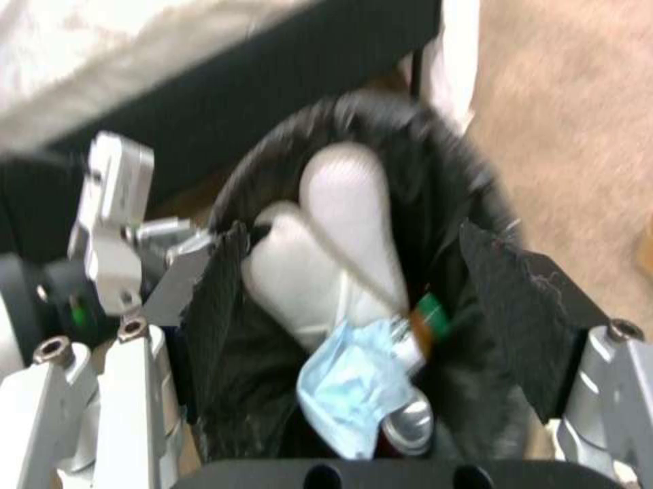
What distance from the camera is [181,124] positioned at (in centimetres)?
54.5

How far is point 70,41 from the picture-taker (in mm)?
400

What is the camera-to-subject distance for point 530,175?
0.755 metres

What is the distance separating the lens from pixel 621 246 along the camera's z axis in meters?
0.646

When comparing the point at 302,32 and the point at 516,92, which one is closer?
the point at 302,32

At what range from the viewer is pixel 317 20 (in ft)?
1.794

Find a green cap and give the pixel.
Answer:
[428, 316]

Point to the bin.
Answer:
(435, 149)

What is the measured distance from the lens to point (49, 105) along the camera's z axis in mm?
426

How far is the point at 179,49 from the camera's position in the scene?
461 millimetres

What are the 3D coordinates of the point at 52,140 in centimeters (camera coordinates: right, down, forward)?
(-38.3, -10.8, 45.5)

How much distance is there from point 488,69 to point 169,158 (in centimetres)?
85.9

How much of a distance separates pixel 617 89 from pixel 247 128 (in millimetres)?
910

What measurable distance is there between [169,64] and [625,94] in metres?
1.024

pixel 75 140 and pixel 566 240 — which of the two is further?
pixel 566 240

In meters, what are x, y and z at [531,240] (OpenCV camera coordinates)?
(0.415, -0.005, 0.677)

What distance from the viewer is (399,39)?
64.5 centimetres

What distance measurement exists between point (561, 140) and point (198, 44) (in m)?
0.804

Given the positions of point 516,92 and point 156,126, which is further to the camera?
point 516,92
